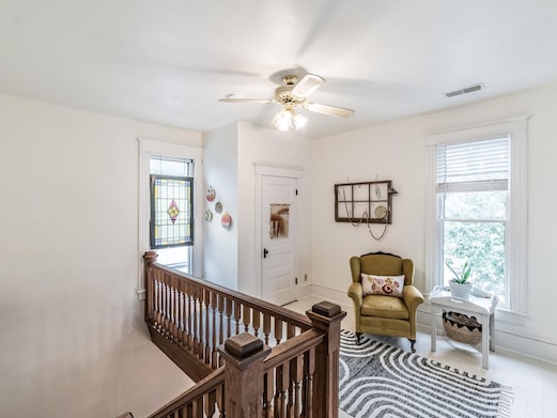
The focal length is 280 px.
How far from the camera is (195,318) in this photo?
8.55ft

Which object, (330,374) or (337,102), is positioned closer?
(330,374)

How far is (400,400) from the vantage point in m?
2.24

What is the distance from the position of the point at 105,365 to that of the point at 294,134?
401 cm

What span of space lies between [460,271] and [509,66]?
2.13 metres

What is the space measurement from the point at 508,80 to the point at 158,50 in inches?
120

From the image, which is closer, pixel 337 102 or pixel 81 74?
pixel 81 74

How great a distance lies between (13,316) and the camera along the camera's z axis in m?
2.74

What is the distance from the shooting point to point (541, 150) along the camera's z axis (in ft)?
9.07

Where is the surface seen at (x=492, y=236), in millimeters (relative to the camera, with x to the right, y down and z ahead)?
(2377, 315, 3069)

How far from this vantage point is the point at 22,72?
2.34 meters

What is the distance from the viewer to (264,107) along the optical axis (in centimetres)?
325

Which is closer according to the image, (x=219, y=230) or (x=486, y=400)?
(x=486, y=400)

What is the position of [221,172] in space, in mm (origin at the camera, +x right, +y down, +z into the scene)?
(-804, -507, 3945)

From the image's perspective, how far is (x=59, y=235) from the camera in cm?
302

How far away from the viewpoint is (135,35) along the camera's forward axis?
1.88m

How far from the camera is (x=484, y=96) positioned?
2.97 meters

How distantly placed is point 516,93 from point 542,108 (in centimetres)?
28

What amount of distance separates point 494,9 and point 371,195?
2564 millimetres

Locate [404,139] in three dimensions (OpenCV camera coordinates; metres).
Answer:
(1.68, -0.92, 3.71)

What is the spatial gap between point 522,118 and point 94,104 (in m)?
4.50

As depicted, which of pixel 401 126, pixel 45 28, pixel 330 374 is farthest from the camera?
pixel 401 126

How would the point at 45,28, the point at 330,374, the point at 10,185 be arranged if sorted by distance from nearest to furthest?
the point at 330,374, the point at 45,28, the point at 10,185
